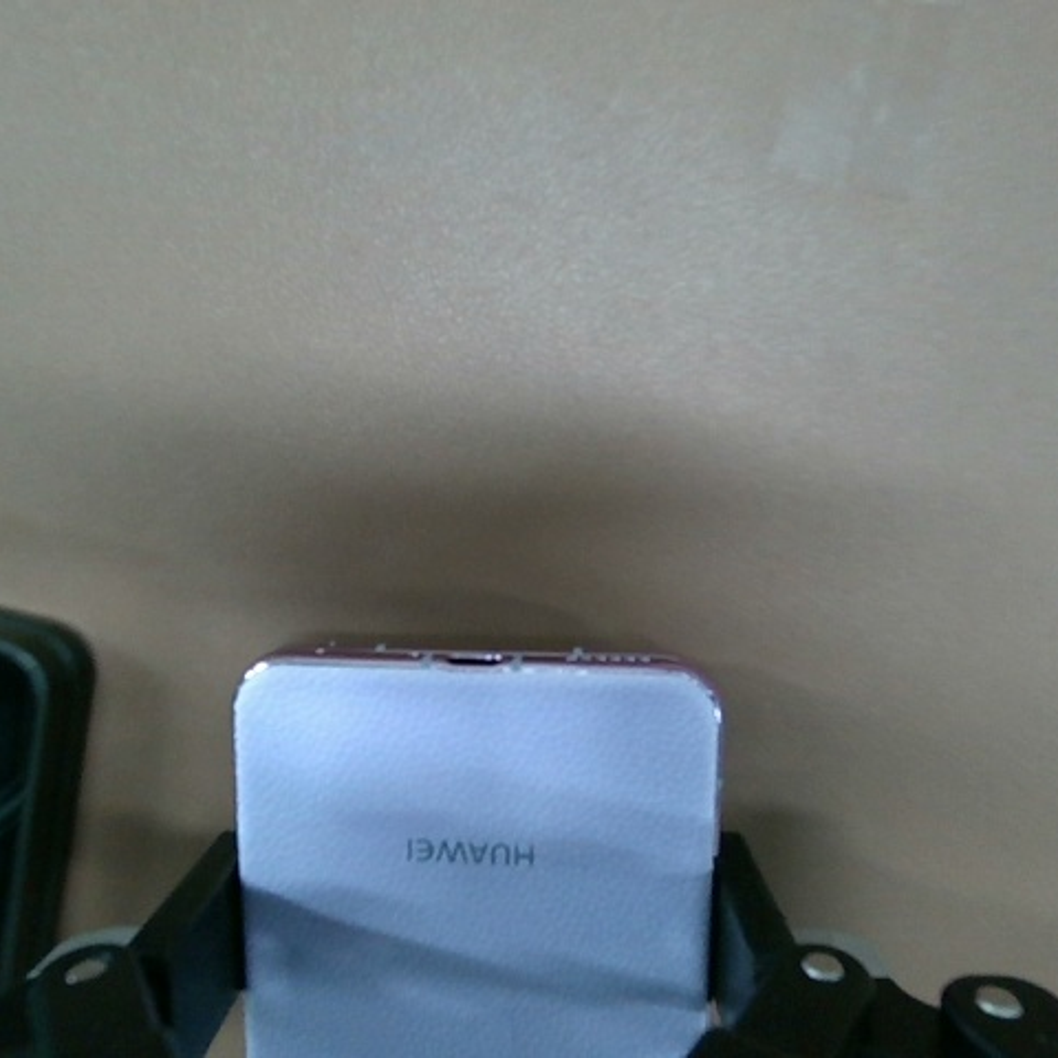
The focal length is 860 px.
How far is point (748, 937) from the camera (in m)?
0.118
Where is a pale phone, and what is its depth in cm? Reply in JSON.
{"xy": [479, 827], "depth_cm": 14.5}
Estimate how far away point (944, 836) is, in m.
0.156
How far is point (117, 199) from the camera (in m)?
0.142
